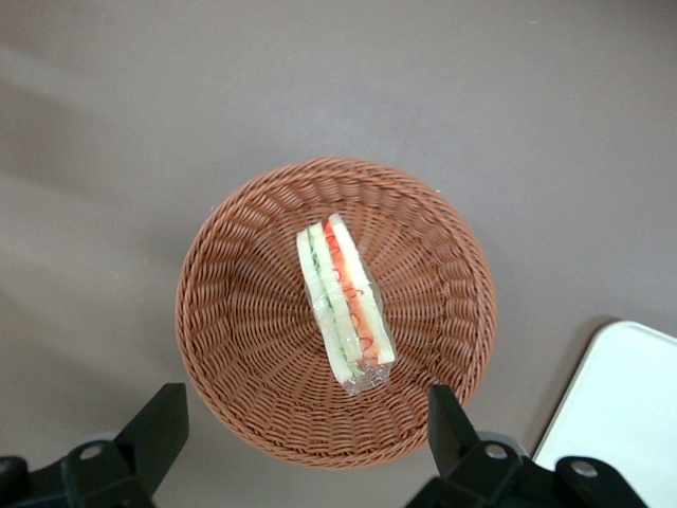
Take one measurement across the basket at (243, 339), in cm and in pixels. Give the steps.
Actual size ~ 29.1 cm
Opposite edges: (224, 422), (445, 201)
Apparent size = sqrt((445 - 224)**2 + (422 - 201)**2) = 313 px
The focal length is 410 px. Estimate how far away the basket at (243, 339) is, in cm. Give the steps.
Depth = focal length * actual size / apparent size = 410 * 29.1 / 313 = 38.1 cm
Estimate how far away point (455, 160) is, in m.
0.406
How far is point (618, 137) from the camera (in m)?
0.402
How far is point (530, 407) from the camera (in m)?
0.438
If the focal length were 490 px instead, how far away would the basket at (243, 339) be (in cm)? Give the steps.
Depth = focal length * actual size / apparent size = 490 * 29.1 / 313 = 45.6 cm
